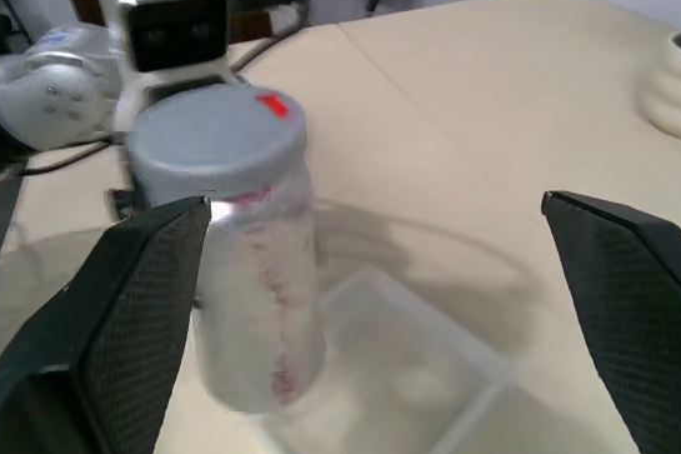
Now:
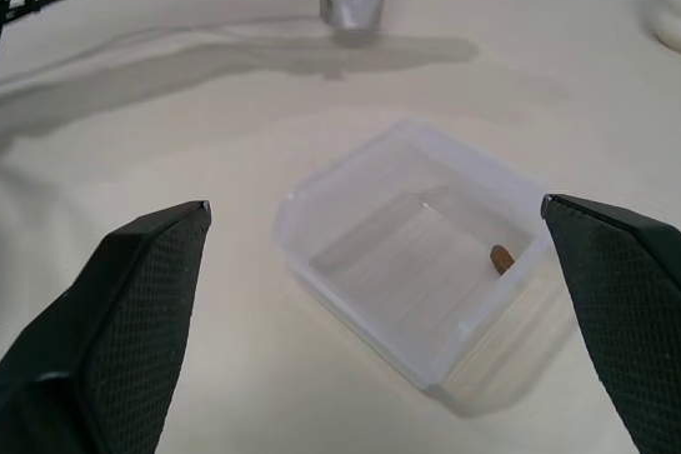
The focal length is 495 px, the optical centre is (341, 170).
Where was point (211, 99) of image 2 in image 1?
hidden
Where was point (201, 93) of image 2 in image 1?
hidden
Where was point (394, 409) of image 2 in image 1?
out of view
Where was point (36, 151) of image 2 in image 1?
hidden
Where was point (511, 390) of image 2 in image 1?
out of view
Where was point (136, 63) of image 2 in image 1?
hidden
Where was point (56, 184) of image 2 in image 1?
hidden
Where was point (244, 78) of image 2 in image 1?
hidden
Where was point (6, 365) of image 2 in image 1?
on the gripper
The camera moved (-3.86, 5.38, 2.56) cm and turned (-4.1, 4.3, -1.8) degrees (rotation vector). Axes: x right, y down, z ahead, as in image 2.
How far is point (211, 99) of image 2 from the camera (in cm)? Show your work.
Same point in image 1: hidden, so can't triangulate
Depth by eye ≈ 38.3 cm
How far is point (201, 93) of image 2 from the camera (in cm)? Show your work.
Same point in image 1: hidden, so can't triangulate
Depth by eye ≈ 39.0 cm
